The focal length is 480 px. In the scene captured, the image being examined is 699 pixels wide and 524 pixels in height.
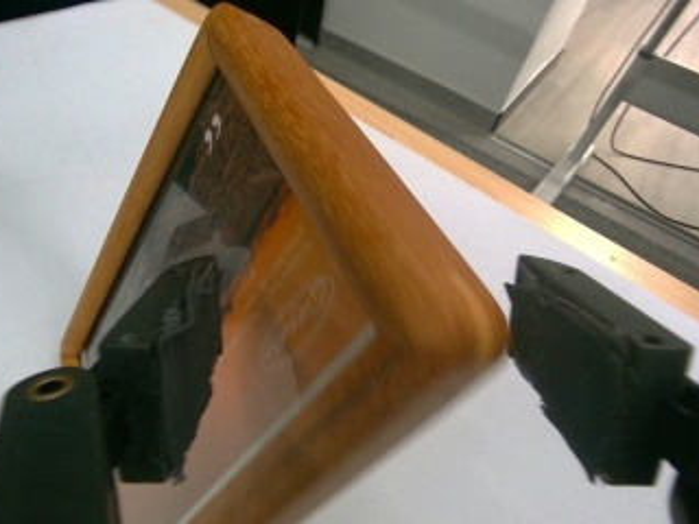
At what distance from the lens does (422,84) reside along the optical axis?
5.780 feet

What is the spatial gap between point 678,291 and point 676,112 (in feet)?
4.51

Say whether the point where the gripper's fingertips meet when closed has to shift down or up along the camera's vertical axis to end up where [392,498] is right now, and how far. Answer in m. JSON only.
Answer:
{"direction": "down", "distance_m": 0.097}

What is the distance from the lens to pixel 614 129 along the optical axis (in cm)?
194.5

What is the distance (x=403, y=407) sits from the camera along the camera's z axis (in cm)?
8.7

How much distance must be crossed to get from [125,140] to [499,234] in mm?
269

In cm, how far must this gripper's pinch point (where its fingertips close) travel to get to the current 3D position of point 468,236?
23.4

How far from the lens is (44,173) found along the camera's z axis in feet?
0.94

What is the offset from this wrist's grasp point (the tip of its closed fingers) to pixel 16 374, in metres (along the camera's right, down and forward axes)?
(-0.155, 0.045, 0.095)

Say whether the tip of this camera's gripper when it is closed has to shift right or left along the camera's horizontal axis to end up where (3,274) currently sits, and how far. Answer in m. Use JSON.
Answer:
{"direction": "left", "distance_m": 0.184}

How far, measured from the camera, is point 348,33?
5.946 ft

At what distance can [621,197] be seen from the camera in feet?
5.49

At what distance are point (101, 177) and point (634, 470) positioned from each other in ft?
1.02

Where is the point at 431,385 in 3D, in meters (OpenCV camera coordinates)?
(0.013, 0.020, 0.077)

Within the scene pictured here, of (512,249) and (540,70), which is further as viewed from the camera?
(540,70)

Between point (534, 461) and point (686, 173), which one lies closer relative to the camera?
point (534, 461)

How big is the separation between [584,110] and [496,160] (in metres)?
0.68

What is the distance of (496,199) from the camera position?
0.38 metres

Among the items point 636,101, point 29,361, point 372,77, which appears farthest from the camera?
point 372,77

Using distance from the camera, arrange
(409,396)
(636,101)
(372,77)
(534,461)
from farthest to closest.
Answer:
(372,77) → (636,101) → (534,461) → (409,396)

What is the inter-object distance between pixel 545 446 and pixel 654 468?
184 millimetres

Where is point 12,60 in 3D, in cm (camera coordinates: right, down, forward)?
(-26.1, -15.6, 35.1)

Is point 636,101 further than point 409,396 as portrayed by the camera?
Yes

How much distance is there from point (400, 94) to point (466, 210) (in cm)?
154.0

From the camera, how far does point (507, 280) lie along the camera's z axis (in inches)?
12.29

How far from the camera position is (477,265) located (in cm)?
31.5

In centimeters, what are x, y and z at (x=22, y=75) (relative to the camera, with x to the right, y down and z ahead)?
(-24.6, -14.1, 34.3)
